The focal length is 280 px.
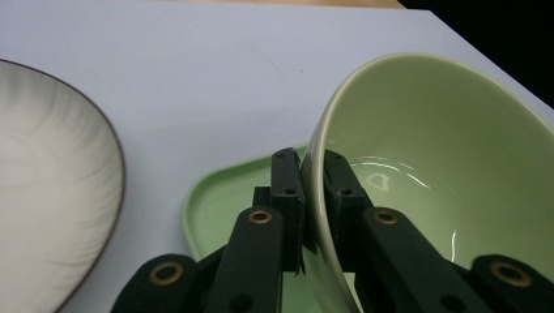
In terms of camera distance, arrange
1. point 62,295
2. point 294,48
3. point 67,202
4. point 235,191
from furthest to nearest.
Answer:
point 294,48 > point 235,191 > point 67,202 > point 62,295

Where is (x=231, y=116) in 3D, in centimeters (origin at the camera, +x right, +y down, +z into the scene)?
(-3.6, -3.2, 23.1)

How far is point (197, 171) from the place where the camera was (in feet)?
0.63

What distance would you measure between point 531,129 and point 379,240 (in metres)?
0.09

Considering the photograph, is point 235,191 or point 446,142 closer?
point 446,142

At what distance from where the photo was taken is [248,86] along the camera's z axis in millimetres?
260

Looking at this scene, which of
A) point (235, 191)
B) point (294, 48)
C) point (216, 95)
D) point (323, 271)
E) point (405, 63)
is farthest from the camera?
point (294, 48)

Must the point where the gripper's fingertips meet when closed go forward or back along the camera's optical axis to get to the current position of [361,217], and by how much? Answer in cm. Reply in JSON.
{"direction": "back", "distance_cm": 4.4}

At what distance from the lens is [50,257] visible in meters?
0.13

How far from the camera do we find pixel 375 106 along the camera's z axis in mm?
112

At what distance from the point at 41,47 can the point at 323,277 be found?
0.26m

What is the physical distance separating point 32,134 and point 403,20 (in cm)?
53.9

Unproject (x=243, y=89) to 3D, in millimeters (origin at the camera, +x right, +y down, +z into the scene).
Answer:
(-29, -60, 255)

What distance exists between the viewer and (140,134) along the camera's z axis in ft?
0.64

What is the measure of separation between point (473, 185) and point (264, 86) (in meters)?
0.19

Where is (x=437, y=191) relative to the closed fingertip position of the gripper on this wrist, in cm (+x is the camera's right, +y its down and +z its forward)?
(6.7, 1.0, 2.3)

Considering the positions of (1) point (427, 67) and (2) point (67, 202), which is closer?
(1) point (427, 67)

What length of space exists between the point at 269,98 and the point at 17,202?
187 millimetres

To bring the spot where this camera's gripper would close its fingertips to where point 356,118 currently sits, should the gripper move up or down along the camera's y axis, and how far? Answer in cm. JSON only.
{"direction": "up", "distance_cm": 2.2}

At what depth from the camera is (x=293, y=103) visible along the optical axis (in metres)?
0.26

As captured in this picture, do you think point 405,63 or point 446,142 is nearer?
point 405,63

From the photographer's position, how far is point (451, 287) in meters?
0.05

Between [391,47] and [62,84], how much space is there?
0.40 meters

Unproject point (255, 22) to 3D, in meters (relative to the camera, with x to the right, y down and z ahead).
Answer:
(-0.024, -0.157, 0.333)

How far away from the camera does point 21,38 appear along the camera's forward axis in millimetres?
214

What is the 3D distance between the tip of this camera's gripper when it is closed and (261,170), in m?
0.09

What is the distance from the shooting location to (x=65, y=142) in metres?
0.16
